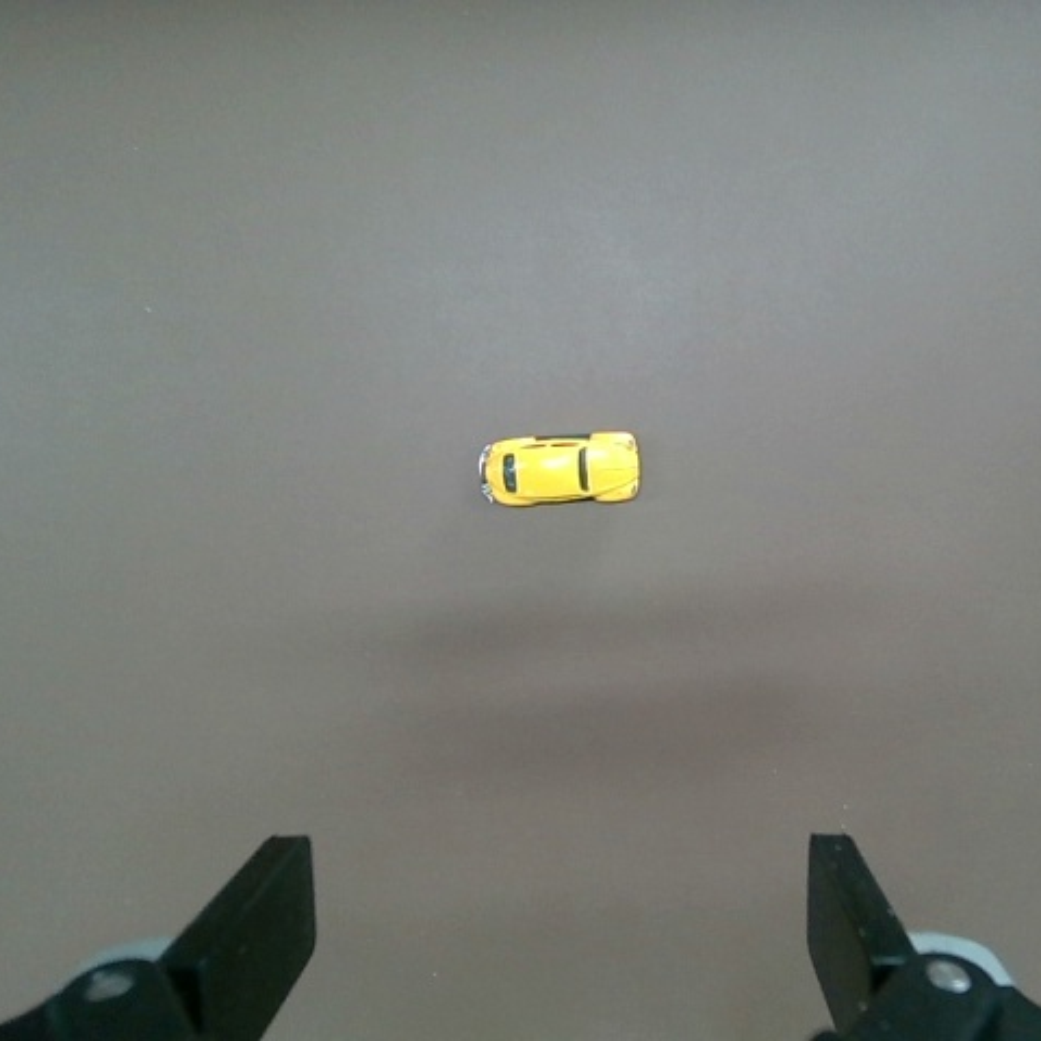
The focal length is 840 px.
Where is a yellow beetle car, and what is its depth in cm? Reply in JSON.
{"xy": [554, 467], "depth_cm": 56.8}
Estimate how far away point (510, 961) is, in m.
0.647
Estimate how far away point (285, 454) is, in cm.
59.5
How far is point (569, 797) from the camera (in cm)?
63.0
